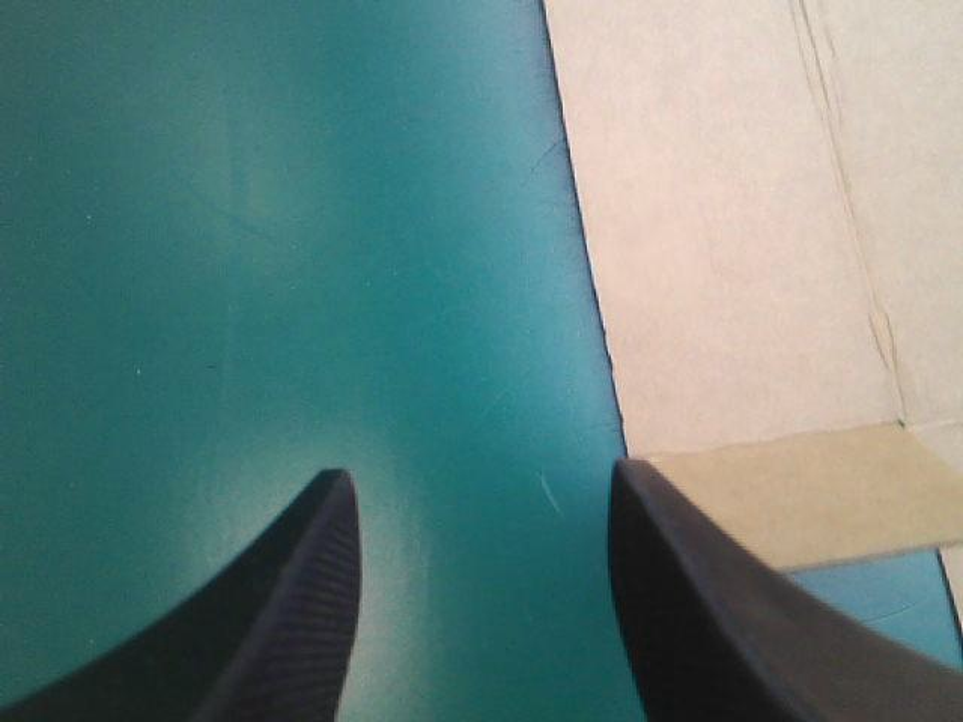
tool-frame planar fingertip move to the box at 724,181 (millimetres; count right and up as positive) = (+99, +20)
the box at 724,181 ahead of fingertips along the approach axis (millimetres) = 195
